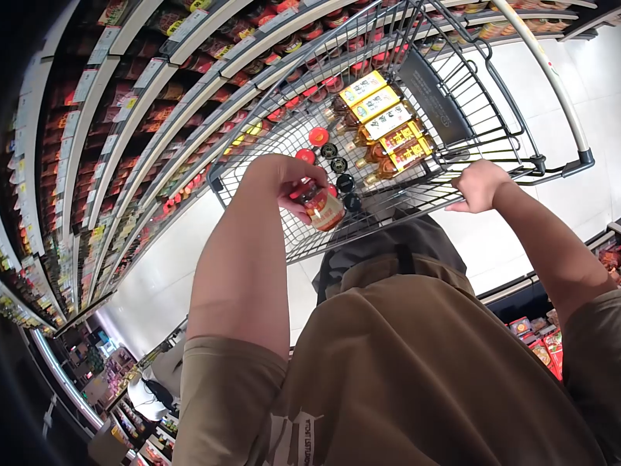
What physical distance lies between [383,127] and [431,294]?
21.42 inches

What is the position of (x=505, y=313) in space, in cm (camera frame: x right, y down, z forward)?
(110.9, 47.8, 98.4)

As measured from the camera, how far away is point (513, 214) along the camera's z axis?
0.258m

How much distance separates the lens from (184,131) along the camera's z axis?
0.830 meters

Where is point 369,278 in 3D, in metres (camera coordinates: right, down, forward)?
(0.126, 0.099, 0.499)

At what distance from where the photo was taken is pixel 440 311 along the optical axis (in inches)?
10.16

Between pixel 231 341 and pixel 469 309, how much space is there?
0.892 ft

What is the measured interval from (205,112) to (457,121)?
86.1 cm

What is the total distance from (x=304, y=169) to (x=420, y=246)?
328 millimetres

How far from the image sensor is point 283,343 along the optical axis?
20.5 cm

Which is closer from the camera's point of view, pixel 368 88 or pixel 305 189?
pixel 305 189

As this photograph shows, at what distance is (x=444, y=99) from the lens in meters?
0.444

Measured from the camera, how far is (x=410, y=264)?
0.482 m

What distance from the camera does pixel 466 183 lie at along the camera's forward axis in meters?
0.364

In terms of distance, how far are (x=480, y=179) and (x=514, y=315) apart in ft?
3.857

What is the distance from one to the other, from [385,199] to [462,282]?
0.393 metres

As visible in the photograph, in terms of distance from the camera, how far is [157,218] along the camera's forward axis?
159.7 centimetres

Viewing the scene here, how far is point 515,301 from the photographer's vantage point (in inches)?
37.61

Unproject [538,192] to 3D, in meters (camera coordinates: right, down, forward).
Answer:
(1.316, -0.254, 0.905)
